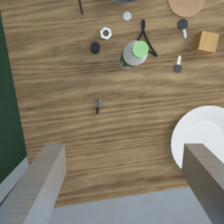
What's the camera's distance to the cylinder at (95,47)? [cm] The cylinder at (95,47) sits about 50.1 cm away.
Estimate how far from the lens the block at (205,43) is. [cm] The camera is 51.8 cm from the block at (205,43).
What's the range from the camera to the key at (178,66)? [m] 0.561 m, roughly.
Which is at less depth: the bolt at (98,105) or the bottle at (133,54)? Should be the bottle.
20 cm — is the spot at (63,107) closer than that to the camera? No
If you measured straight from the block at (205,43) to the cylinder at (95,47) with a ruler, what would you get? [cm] I'd say 26.7 cm.
